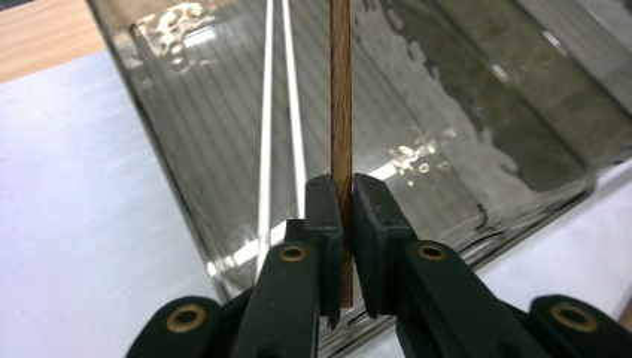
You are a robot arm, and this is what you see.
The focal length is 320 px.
How far into the scene is the surface at (321, 223), counting from the camera in m? -> 0.08
How far into the scene is the surface at (172, 79), counting from the camera in m? -> 0.23
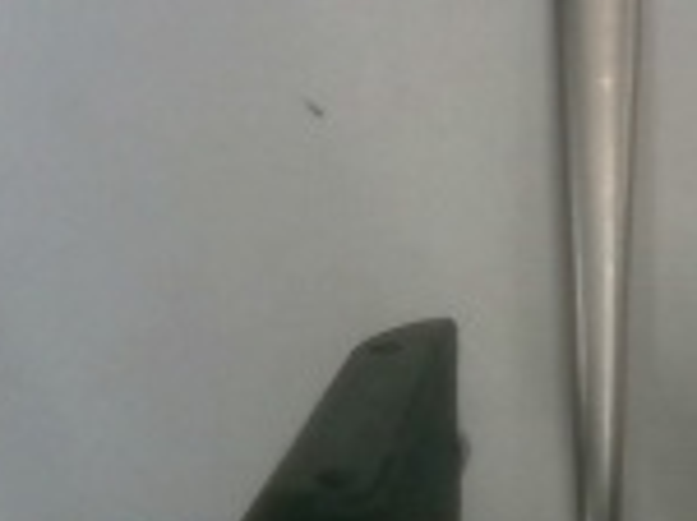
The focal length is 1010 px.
How far into the scene is the surface at (343, 412), counting from the camera in m? -> 0.08
How far into the scene is the surface at (385, 394), counting from the camera in m? -> 0.09
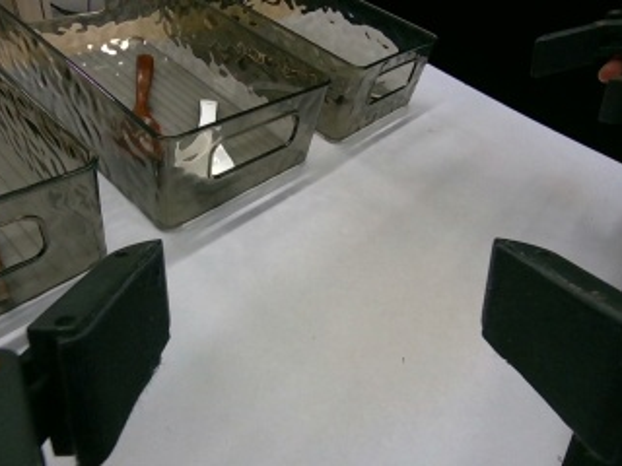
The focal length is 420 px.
How far into the scene is the surface at (218, 255), counting from the camera in m? -> 0.28
How far into the scene is the surface at (574, 418), counting from the camera in m? -> 0.08
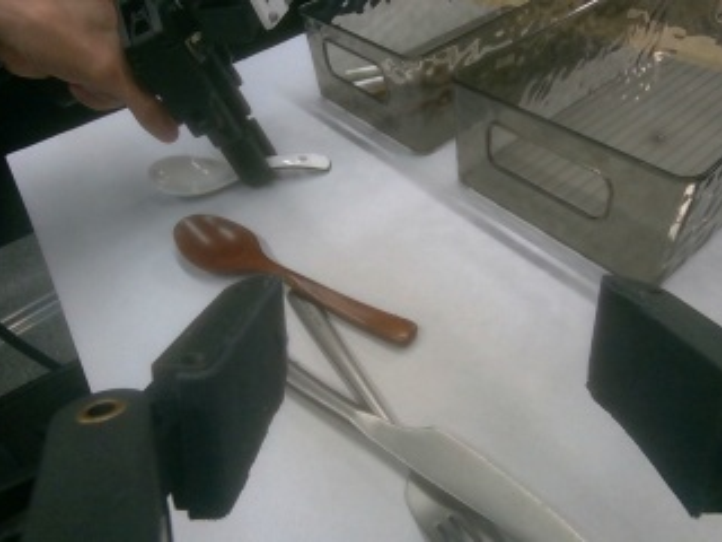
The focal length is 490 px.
How far into the scene is the surface at (472, 452), counting from the camera in m? -> 0.20
How far into the scene is the surface at (587, 486), counting from the camera in m? -> 0.20
